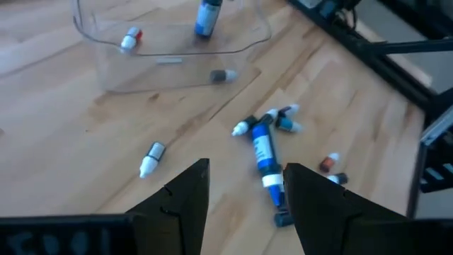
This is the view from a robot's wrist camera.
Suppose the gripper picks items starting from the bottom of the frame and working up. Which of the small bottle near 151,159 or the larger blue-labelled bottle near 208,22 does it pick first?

The small bottle.

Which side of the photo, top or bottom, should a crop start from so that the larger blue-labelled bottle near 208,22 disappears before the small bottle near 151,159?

Top.

